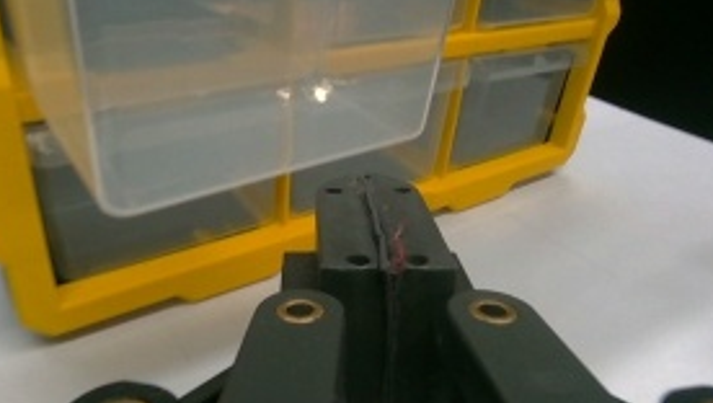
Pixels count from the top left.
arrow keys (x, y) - Can't see any arrow keys.
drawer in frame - True.
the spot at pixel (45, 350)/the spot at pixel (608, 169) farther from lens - The spot at pixel (608, 169).
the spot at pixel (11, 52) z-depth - 18.4 cm.
